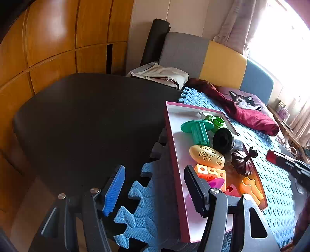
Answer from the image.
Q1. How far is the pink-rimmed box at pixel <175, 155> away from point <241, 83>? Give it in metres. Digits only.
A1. 1.038

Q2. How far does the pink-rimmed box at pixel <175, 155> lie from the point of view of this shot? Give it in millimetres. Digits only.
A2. 182

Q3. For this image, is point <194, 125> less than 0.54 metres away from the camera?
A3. yep

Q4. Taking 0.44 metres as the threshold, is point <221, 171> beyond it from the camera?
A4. nope

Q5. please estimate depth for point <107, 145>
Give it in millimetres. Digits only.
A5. 224

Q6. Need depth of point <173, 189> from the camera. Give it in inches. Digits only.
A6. 6.8

